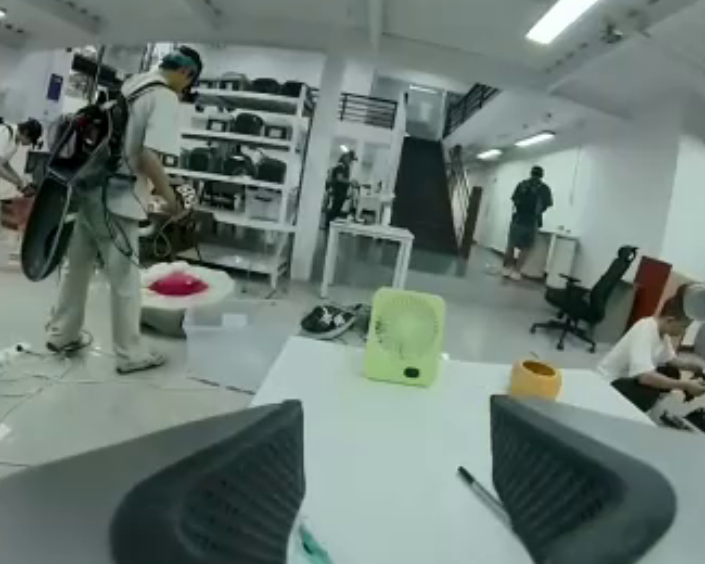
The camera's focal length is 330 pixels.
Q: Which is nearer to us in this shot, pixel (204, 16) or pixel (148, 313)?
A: pixel (148, 313)
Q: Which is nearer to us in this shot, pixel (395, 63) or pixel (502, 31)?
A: pixel (502, 31)
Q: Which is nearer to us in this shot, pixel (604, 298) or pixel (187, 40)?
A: pixel (604, 298)
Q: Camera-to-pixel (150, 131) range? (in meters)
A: about 1.23 m
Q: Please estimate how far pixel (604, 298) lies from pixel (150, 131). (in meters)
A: about 3.66 m
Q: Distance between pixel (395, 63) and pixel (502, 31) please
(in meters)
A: about 1.17 m
